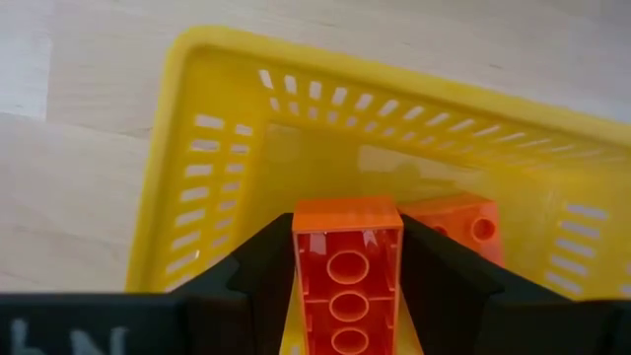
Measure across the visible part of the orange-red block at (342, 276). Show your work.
True size ≈ 2.8 cm
Edge pixels: (299, 276), (398, 276)
Size in pixels = 398 - 299 = 99 px
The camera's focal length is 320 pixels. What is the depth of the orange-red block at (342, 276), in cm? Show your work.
Distance from the camera = focal length · true size / size in pixels = 320 · 2.8 / 99 = 9.1 cm
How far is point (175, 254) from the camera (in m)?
0.090
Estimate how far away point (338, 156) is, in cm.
12.8
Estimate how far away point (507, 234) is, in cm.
12.9
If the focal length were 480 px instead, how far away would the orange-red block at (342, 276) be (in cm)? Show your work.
Distance from the camera = focal length · true size / size in pixels = 480 · 2.8 / 99 = 13.6 cm
